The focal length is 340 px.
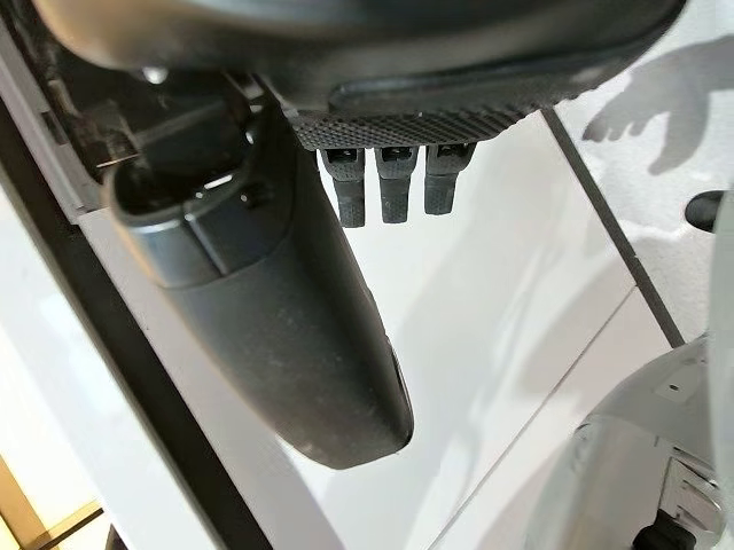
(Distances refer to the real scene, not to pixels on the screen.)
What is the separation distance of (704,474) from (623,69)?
24.4cm

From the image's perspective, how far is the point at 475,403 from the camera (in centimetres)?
42.9

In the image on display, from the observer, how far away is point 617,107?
0.648 metres

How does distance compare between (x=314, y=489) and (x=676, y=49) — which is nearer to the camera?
(x=314, y=489)

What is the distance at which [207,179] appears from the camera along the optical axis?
53 millimetres

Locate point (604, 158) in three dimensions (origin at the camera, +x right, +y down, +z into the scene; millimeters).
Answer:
(476, -255, 692)

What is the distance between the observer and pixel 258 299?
59 millimetres

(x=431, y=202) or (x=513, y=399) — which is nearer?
(x=431, y=202)

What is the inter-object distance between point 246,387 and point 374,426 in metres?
0.034

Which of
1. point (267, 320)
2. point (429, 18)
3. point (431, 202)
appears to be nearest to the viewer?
point (429, 18)

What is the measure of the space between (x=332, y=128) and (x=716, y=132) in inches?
31.46

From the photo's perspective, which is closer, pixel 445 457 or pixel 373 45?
pixel 373 45

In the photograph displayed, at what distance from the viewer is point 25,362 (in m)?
0.237

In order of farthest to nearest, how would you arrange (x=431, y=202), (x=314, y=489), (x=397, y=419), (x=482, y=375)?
(x=482, y=375) > (x=314, y=489) > (x=431, y=202) > (x=397, y=419)

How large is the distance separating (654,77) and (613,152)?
13.2cm

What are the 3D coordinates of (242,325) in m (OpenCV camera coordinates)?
(-0.022, 0.007, 0.062)

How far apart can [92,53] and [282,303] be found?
0.041 m

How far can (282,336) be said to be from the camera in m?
0.065

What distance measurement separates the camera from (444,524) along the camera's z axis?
355 millimetres

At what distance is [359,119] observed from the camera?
7.1 cm

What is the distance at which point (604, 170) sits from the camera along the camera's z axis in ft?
2.294

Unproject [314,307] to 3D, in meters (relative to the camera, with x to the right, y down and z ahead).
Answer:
(-0.010, 0.004, 0.065)

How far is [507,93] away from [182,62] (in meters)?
0.047
